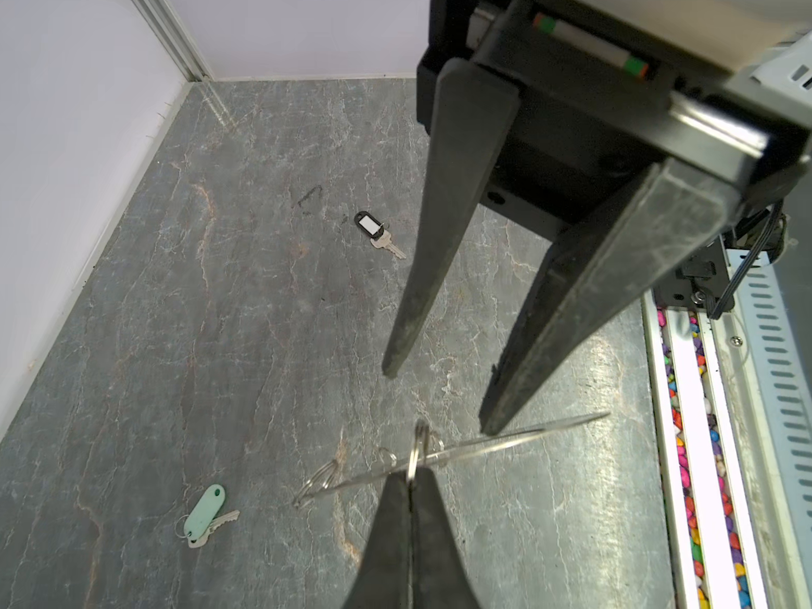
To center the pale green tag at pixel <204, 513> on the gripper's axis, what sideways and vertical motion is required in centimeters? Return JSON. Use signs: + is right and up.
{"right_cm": -20, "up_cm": -25}
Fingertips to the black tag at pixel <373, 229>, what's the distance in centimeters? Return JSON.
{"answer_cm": 39}
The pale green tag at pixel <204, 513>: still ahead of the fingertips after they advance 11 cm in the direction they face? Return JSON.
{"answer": true}
